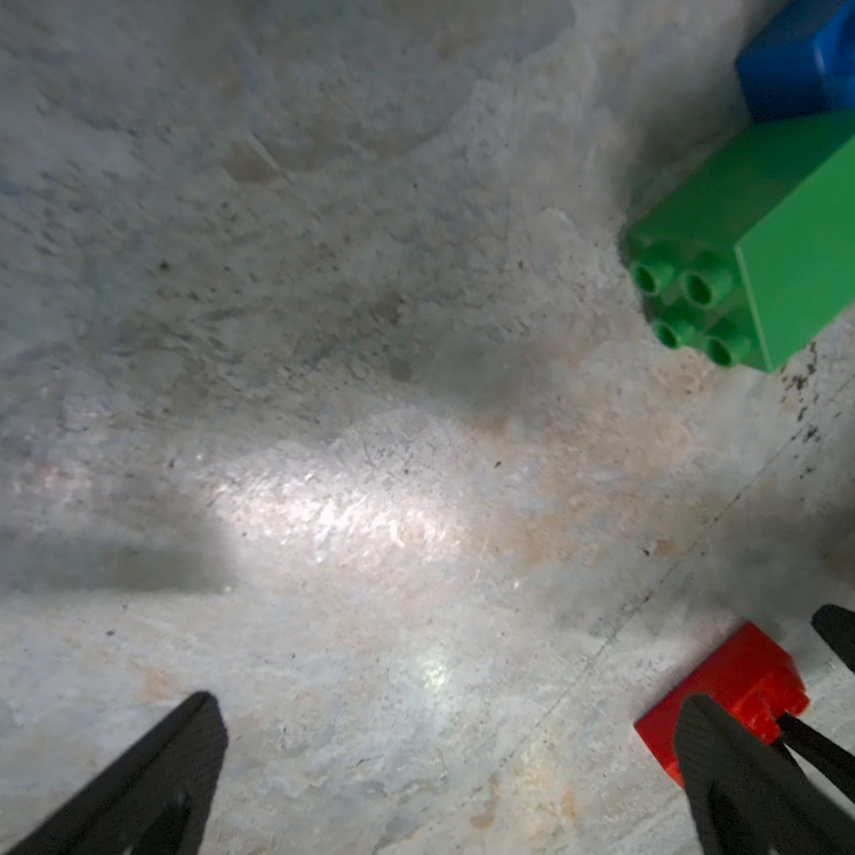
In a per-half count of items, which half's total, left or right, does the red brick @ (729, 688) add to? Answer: Right.
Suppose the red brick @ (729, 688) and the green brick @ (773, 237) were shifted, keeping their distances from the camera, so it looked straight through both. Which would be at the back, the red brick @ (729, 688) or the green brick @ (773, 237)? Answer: The red brick.
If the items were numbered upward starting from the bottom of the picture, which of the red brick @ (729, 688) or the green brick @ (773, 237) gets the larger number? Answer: The green brick.
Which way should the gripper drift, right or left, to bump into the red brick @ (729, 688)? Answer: Right.
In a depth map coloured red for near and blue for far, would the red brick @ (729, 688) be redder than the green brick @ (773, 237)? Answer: No.
